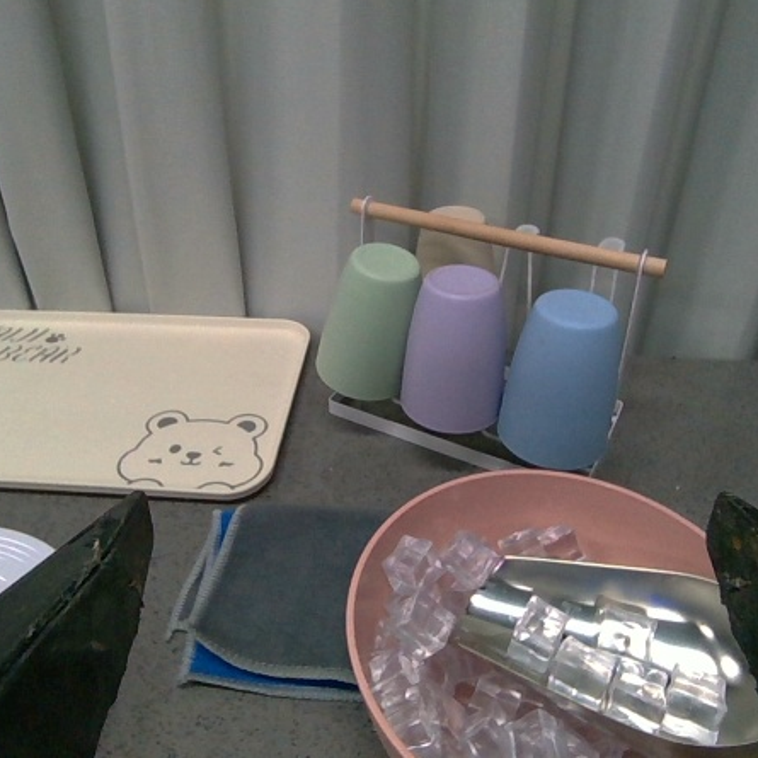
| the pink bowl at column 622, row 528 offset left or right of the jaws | right by 13.8 cm |
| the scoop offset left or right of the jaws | right by 13.8 cm |
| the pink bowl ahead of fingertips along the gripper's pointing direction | 20.4 cm |
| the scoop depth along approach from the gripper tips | 11.9 cm |
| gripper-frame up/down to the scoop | down by 18.5 cm |
